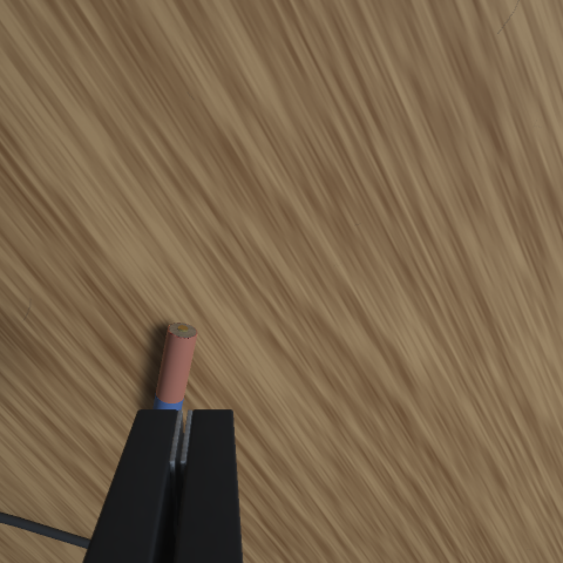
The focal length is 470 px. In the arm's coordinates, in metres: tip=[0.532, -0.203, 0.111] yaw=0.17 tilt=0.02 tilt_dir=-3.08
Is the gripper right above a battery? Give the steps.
Battery: pixel (175, 366)
Going straight down, the gripper lands at: (219, 256)
Offset right in the image ≈ -0.020 m
Offset up in the image ≈ -0.050 m
Image right, in the arm's axes = (cos(yaw), sin(yaw)) = (cos(0.17), sin(0.17)) = (0.986, 0.169)
Image up, in the arm's axes = (-sin(yaw), cos(yaw)) = (-0.169, 0.986)
Move = offset right * image right + offset up * image up = -0.020 * (0.986, 0.169) + (-0.050) * (-0.169, 0.986) = (-0.011, -0.053) m
Target = tip + move = (0.532, -0.203) + (-0.011, -0.053) = (0.521, -0.256) m
Length of the move = sqrt((-0.011)^2 + (-0.053)^2) = 0.054 m
Lined up (within 0.02 m)? 0.054 >= 0.02, so no
